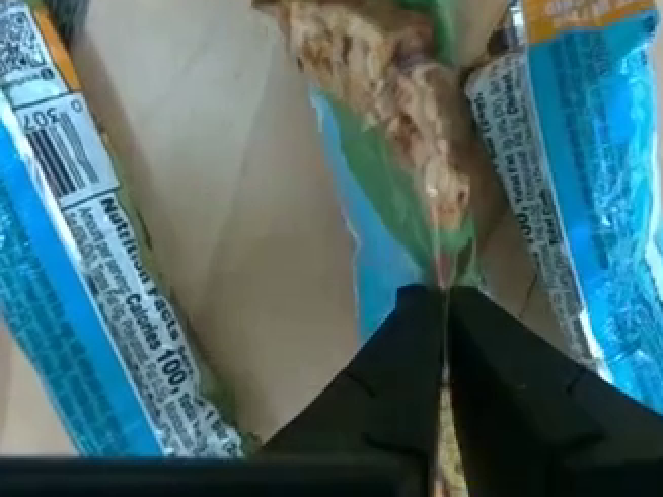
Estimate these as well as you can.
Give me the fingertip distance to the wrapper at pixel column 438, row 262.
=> 1.0 cm
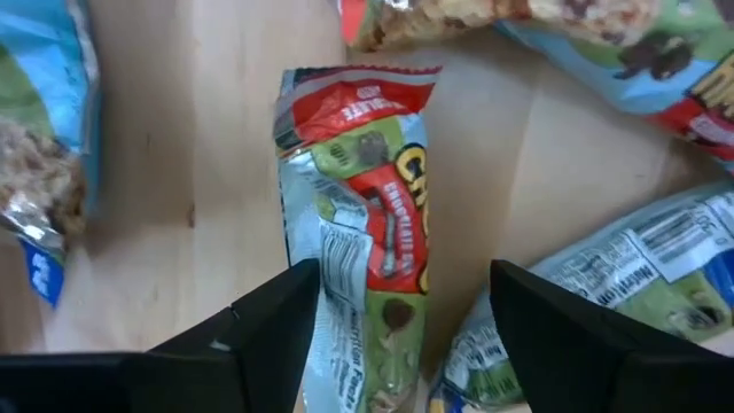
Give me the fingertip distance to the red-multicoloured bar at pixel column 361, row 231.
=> 3.2 cm
